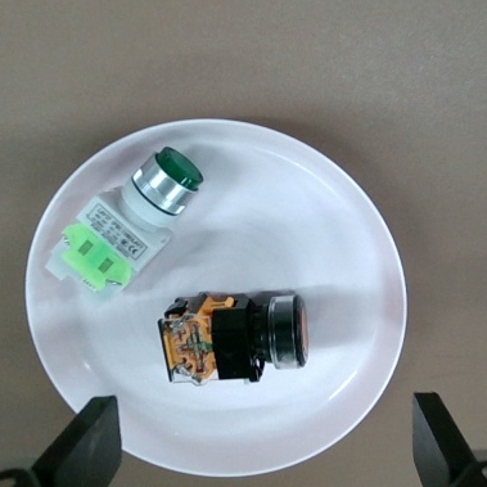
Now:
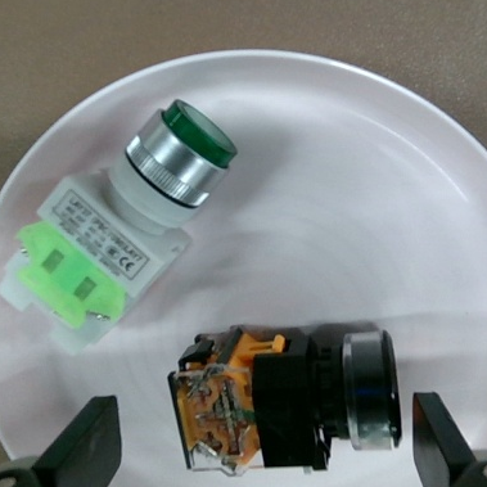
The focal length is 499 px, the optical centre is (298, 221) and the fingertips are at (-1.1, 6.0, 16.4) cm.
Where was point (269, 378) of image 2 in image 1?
[222, 323]
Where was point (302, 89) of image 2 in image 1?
[247, 140]
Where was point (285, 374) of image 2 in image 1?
[232, 320]
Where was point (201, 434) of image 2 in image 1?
[178, 359]
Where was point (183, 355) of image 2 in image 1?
[167, 309]
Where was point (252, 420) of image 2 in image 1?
[211, 349]
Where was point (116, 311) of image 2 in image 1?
[125, 279]
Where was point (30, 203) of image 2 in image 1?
[70, 210]
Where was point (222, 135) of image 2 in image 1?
[194, 169]
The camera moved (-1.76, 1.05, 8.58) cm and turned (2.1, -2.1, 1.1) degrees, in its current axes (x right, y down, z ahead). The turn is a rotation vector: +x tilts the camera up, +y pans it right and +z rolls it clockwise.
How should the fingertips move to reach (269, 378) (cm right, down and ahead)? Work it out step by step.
Match in image 1: (222, 323)
Lens distortion: small
Corrected for the turn = (222, 323) rotated by (-2.1, 2.1, -1.1) degrees = (242, 343)
Parallax in y = 343 - 378 = -35 px
Pixels from centre = 343 - 221 = 122 px
Depth = (focal length · move down - pixels from centre · move ahead) / parallax = (499 · 1.05 - 122 · 8.58) / (-35) = (523.95 - 1046.76) / (-35) = -522.81 / (-35) = 14.9 cm
Right of the camera = (x - centre x) · depth / focal length = (269 - 298) · 14.9 / 499 = -0.9 cm
Down from the camera = (y - centre y) · depth / focal length = (378 - 221) · 14.9 / 499 = 4.7 cm
From the fingertips = (right, down, depth) - fingertips = (-0.9, 4.7, 14.9) - (-1.1, 6.0, 16.4) = (0.2, -1.3, -1.5) cm
If I closed now, would that point be between the fingertips? maybe
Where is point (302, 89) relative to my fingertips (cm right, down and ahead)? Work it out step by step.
Match in image 1: (247, 140)
Lens distortion: small
Corrected for the turn = (247, 140) rotated by (-2.1, 2.1, -1.1) degrees = (264, 160)
Parallax in y = 160 - 89 = 71 px
Pixels from centre = 160 - 221 = -61 px
Depth = (focal length · move down - pixels from centre · move ahead) / parallax = (499 · 1.05 - (-61) · 8.58) / 71 = (523.95 - (-523.38)) / 71 = 1047.33 / 71 = 14.8 cm
Right of the camera = (x - centre x) · depth / focal length = (302 - 298) · 14.8 / 499 = 0.1 cm
Down from the camera = (y - centre y) · depth / focal length = (89 - 221) · 14.8 / 499 = -3.9 cm
From the fingertips = (right, down, depth) - fingertips = (0.1, -3.9, 14.8) - (-1.1, 6.0, 16.4) = (1.2, -9.9, -1.6) cm
If I closed now, would that point be between the fingertips? no
